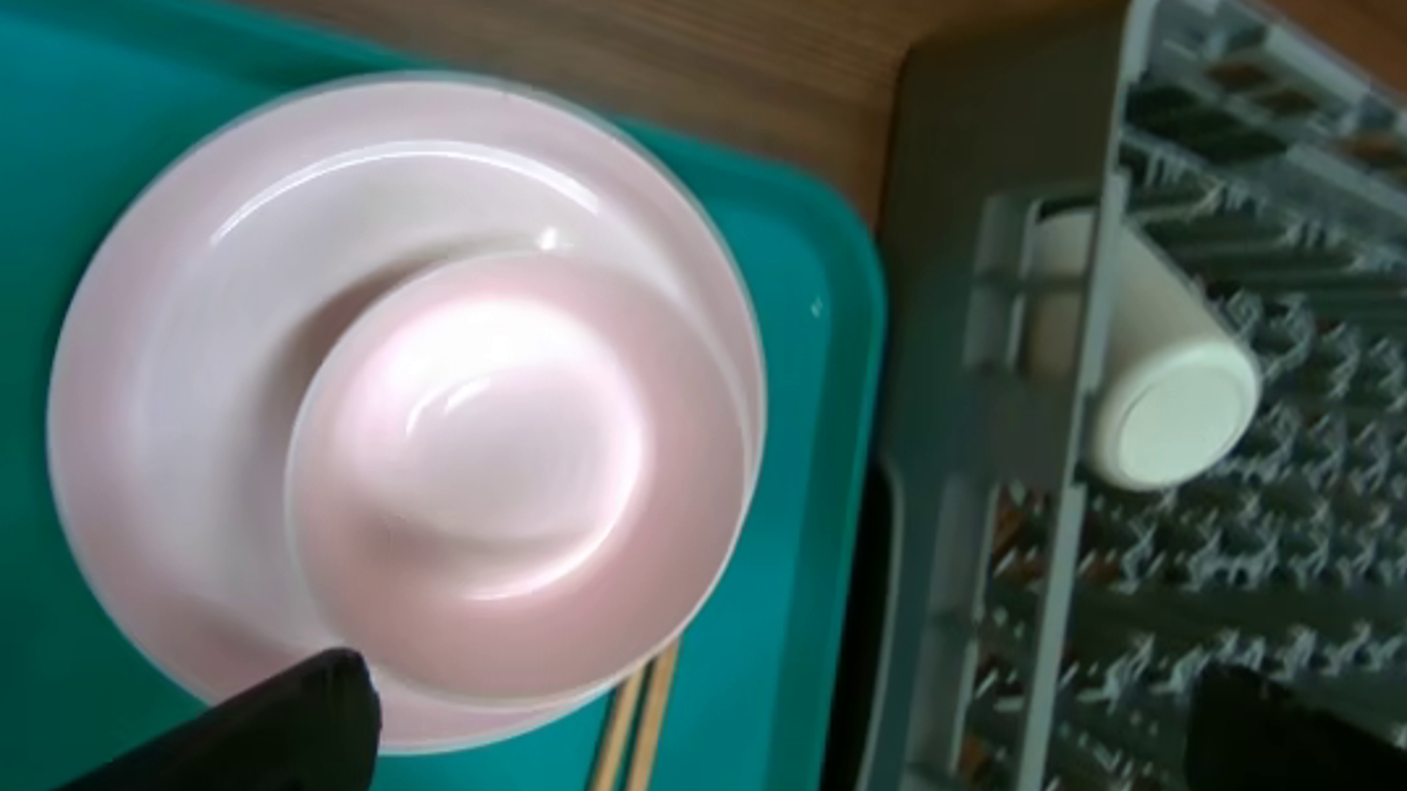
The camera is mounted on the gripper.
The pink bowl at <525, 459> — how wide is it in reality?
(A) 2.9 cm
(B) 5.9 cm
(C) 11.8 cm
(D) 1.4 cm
C
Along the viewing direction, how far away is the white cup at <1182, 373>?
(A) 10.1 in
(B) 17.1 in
A
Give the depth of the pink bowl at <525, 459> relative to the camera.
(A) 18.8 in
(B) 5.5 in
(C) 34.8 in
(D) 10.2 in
D
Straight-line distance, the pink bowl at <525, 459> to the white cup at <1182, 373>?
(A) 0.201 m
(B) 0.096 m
A
